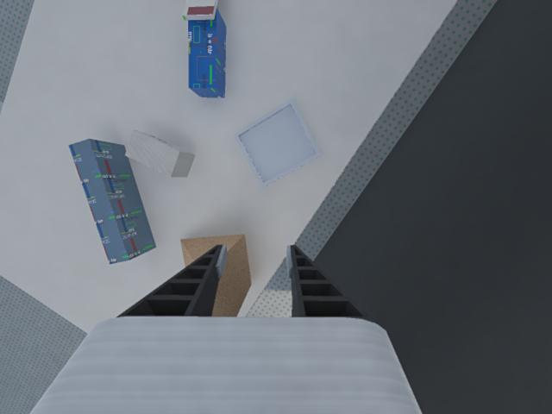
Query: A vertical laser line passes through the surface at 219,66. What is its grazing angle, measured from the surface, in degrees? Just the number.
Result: 2
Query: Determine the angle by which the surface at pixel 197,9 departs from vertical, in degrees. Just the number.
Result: 69
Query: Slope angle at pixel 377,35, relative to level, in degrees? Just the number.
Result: 0
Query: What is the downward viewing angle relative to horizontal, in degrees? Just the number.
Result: 79
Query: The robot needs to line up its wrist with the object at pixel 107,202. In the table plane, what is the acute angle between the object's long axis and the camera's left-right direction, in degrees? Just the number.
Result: 76
